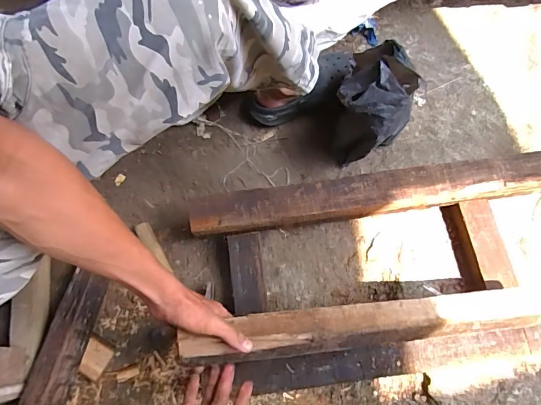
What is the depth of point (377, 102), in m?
0.66
